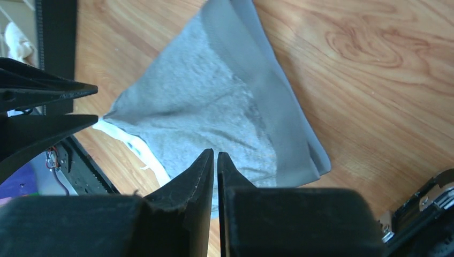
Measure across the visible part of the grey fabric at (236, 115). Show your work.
Real size: about 18.2 cm
Edge pixels: (165, 49), (308, 182)
Size in pixels = sqrt((308 - 165)^2 + (182 - 49)^2) = 195 px
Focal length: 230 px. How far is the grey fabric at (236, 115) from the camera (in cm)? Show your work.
Depth = focal length * real size / size in pixels = 230 * 18.2 / 195 = 21.5 cm
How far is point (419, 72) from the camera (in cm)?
12.6
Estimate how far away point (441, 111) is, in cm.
12.5
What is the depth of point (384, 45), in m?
0.13
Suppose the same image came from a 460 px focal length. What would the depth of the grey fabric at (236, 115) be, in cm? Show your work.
Depth = focal length * real size / size in pixels = 460 * 18.2 / 195 = 42.9 cm
